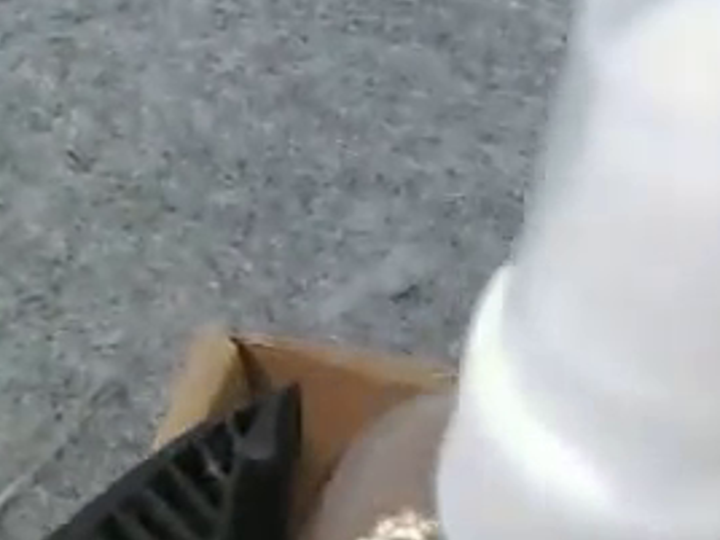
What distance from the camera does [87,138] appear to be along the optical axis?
1.033 ft

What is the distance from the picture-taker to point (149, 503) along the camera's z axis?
0.107 metres

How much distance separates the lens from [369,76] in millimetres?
333

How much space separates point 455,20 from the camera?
1.140ft
